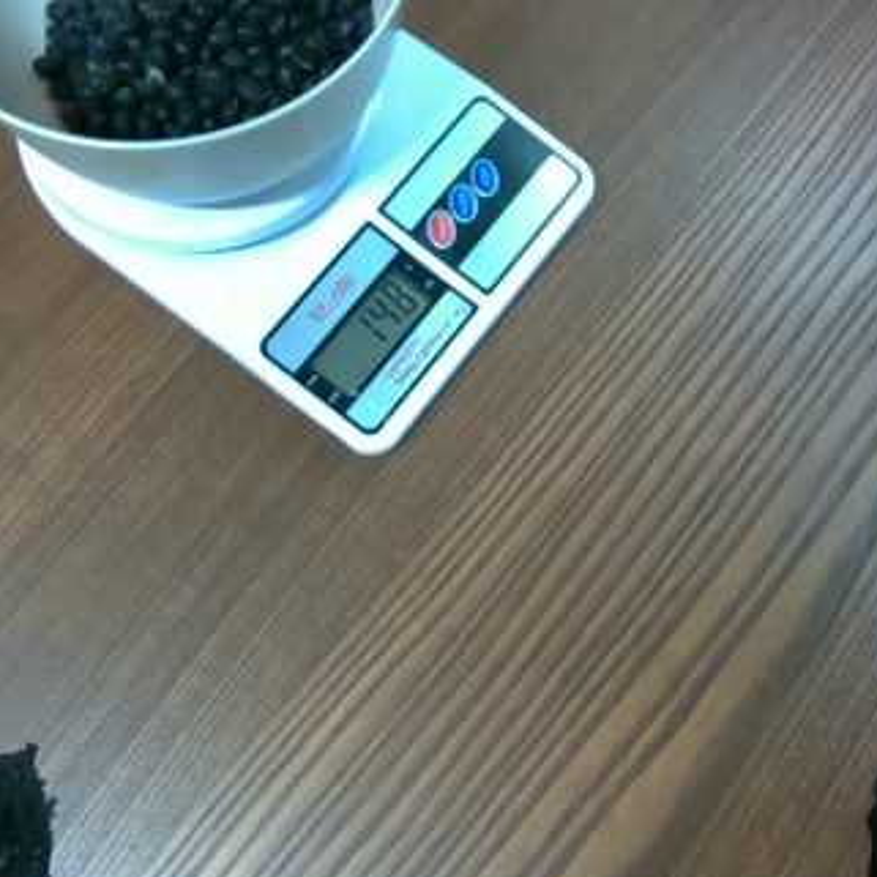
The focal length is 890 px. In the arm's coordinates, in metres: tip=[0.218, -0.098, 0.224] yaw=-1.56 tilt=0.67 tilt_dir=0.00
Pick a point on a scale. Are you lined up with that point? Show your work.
Scale: at (422, 274)
Where the gripper would land if it went straight down: (471, 724)
Offset right in the image: about -0.021 m
Offset up in the image: about 0.168 m
Image right, in the arm's axes = (cos(yaw), sin(yaw)) = (cos(-1.56), sin(-1.56)) = (0.011, -1.000)
Image up, in the arm's axes = (-sin(yaw), cos(yaw)) = (1.000, 0.011)
Move = offset right * image right + offset up * image up = -0.021 * (0.011, -1.000) + 0.168 * (1.000, 0.011) = (0.168, 0.023) m
New position = tip + move = (0.218, -0.098) + (0.168, 0.023) = (0.386, -0.075) m
Length of the move = sqrt(0.168^2 + 0.023^2) = 0.170 m
Lined up (within 0.02 m)? 0.170 >= 0.02, so no
